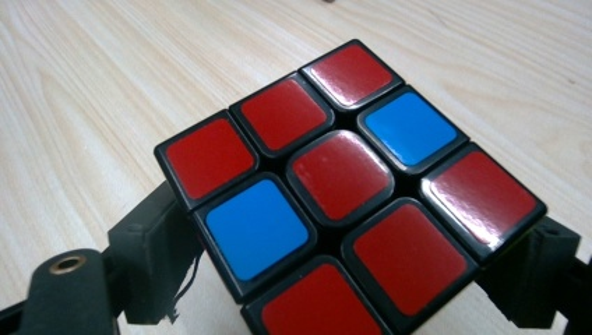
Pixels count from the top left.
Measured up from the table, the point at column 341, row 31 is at 0 mm.
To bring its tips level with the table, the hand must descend 37 mm.
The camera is 139 mm above the table.
